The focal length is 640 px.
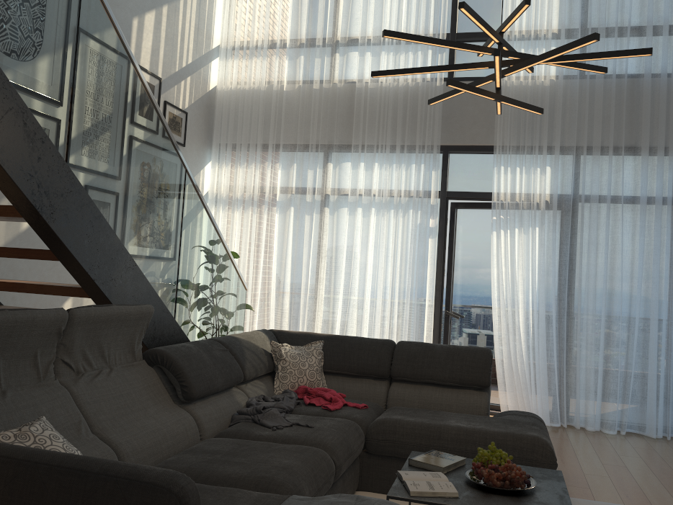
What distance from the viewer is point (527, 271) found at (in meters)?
5.58

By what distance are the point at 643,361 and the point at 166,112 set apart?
4.67 metres

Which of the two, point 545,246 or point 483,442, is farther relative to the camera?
point 545,246

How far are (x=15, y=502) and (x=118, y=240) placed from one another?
62.9 inches

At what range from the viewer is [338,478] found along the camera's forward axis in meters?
2.99

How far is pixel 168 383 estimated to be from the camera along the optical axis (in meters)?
3.15

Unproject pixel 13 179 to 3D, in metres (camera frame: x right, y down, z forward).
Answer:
(-1.22, -0.28, 2.41)

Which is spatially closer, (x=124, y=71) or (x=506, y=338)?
(x=124, y=71)

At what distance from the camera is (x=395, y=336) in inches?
232

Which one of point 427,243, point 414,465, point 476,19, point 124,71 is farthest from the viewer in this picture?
point 427,243

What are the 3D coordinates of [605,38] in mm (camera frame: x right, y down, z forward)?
(2397, -1907, 5671)

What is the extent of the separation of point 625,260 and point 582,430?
1508mm

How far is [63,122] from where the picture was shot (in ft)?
8.93

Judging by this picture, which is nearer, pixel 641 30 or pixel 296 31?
pixel 641 30

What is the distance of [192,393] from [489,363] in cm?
199

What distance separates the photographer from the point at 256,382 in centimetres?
397

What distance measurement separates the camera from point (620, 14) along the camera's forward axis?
18.6ft

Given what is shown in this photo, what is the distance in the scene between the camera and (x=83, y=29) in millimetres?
2813

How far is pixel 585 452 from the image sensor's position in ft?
15.5

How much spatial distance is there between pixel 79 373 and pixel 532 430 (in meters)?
2.34

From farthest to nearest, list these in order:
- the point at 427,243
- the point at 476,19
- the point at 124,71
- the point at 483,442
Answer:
1. the point at 427,243
2. the point at 483,442
3. the point at 124,71
4. the point at 476,19

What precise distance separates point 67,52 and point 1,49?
374 millimetres

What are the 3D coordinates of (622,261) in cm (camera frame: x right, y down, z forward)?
(243, 8, 543)
